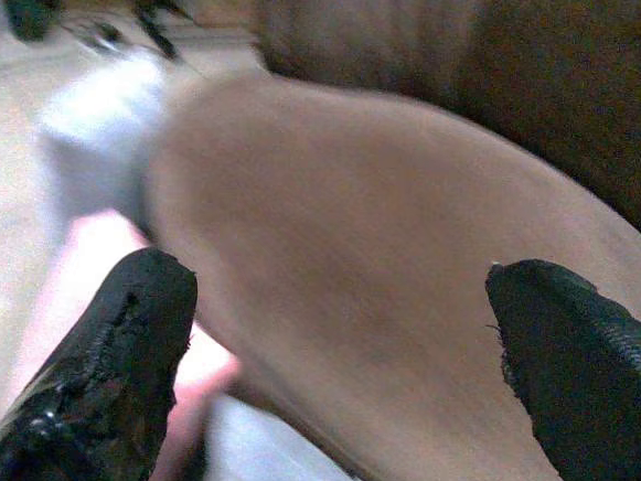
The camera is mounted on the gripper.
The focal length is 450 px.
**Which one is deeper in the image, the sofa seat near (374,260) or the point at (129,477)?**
sofa seat near (374,260)

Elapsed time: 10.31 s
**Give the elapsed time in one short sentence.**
The elapsed time is 10.31 s.

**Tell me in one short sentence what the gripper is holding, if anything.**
The gripper isn't holding anything.

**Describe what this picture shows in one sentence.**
A blurry close-up shows a wide, brown, cushion-like surface with soft-looking pink and pale grey items along its left side, and two dark gripper fingers in the foreground.

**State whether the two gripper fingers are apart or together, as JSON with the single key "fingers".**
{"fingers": "apart"}

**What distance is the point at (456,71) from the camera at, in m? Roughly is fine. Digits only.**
0.68

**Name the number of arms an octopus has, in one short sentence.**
An octopus has eight arms.

